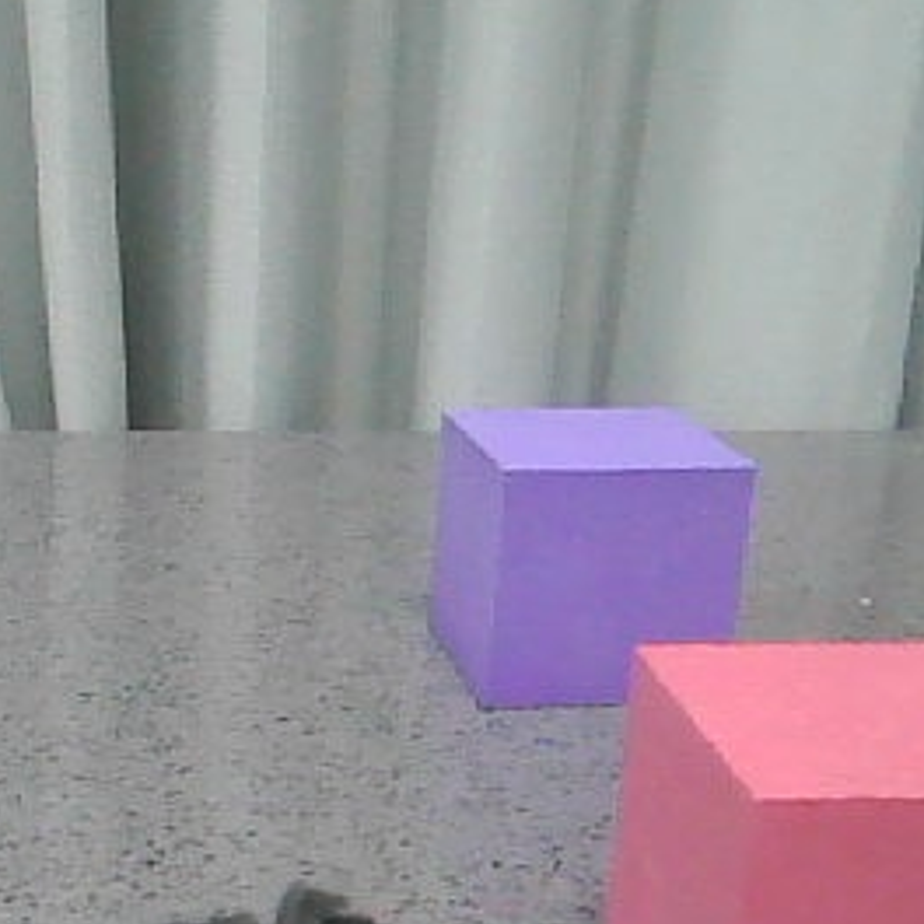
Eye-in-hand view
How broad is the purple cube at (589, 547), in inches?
~3.1 inches.
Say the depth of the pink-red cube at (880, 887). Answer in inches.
~9.6 inches.
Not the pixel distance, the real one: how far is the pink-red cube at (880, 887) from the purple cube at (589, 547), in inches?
~6.6 inches.
